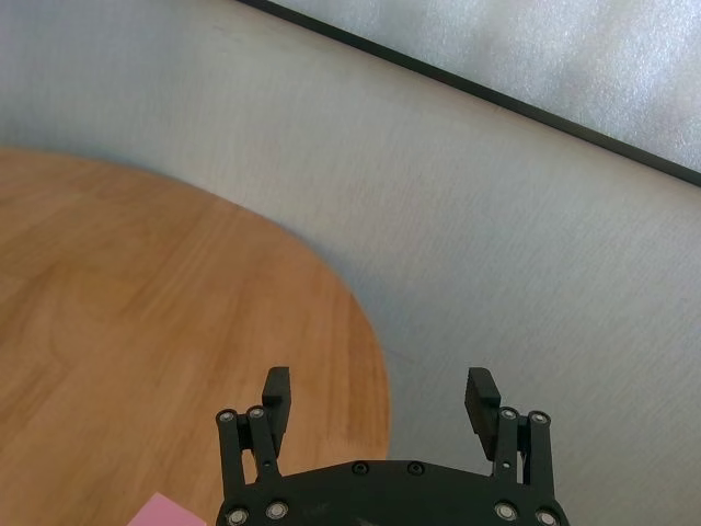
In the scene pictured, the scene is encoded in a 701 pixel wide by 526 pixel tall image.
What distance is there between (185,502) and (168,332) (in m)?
0.144

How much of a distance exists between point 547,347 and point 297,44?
0.484m

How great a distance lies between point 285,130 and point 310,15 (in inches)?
5.22

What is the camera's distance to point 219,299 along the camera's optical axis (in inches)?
15.96

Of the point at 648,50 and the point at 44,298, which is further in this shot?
the point at 648,50

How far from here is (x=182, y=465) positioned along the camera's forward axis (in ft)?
0.850

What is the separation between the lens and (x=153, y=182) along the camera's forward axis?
1.865 feet

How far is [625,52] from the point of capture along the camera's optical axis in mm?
400

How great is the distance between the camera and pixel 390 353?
623 millimetres

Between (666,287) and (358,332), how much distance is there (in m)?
0.361

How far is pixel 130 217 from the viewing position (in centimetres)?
47.7

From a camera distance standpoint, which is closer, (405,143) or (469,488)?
(469,488)

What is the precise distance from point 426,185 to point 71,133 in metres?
0.515

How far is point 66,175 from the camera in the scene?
1.656 ft

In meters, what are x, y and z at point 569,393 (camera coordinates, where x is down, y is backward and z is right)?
(0.172, -0.576, 0.293)

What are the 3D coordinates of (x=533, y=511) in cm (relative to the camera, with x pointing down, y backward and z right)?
(5.4, -9.5, 4.1)

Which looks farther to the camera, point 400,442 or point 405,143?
point 400,442

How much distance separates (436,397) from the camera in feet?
2.072

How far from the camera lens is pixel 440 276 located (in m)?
0.558

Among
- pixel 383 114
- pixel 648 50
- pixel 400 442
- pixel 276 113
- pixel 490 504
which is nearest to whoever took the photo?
pixel 490 504

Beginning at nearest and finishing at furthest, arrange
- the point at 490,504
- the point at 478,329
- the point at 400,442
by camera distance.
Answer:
the point at 490,504, the point at 478,329, the point at 400,442

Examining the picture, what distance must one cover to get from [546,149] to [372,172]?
196mm

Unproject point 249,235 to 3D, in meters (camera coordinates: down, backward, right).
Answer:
(-0.038, -0.533, -0.125)
